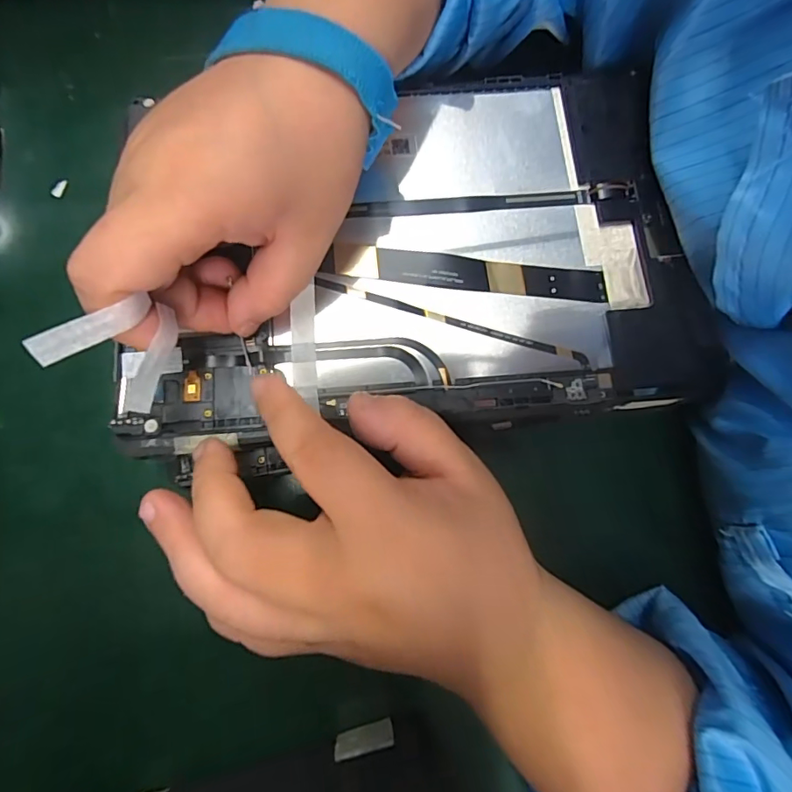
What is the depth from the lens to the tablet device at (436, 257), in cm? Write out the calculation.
Edges: (111, 422), (713, 315)
True size parallel to the image plane ≈ 25.1 cm
Size in pixels = √((713 - 111)² + (422 - 315)²) = 611 px
Focal length ≈ 500 px
Distance from the camera = focal length × true size / size in pixels = 500 × 25.1 / 611 = 20.5 cm
